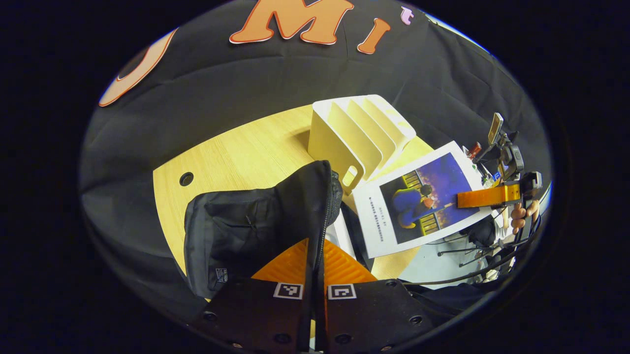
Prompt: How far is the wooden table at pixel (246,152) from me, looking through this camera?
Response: Around 19.6in

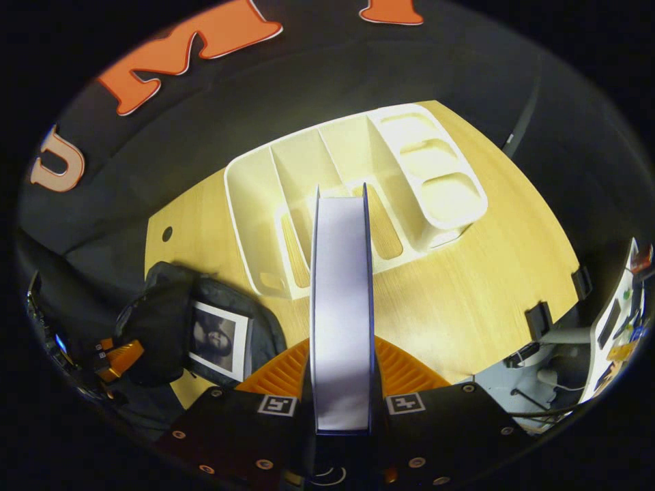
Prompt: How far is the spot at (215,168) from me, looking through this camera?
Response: Around 22.4in

